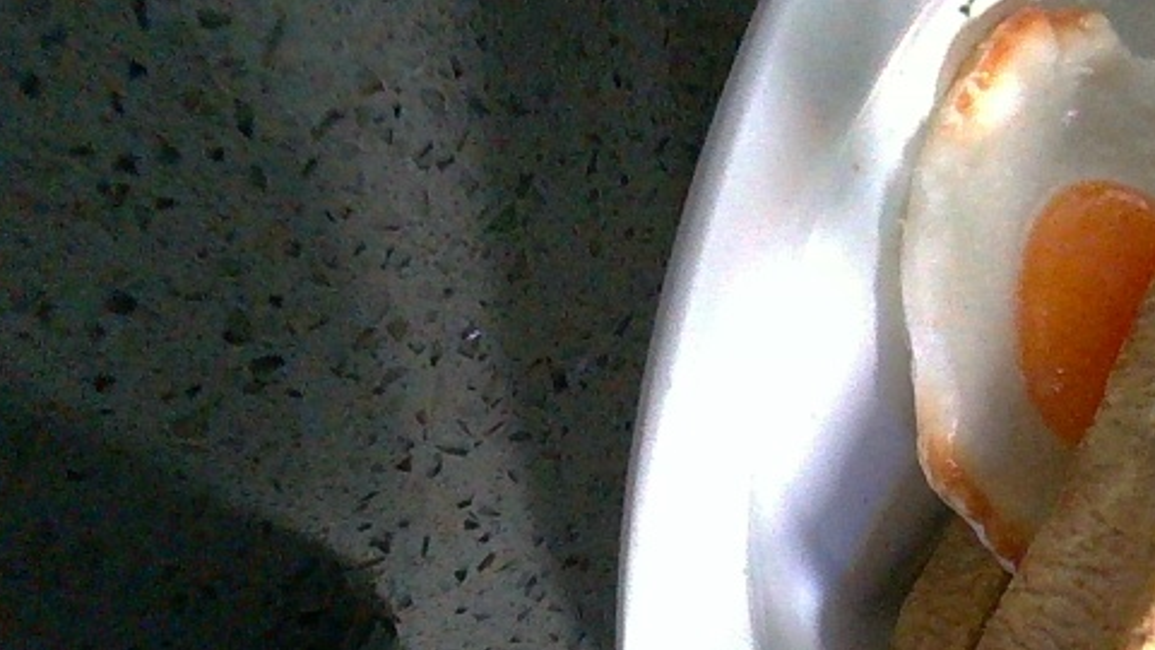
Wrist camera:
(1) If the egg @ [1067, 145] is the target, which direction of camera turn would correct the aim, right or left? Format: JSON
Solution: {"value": "right"}
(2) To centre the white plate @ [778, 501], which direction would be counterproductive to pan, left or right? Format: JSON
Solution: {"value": "left"}
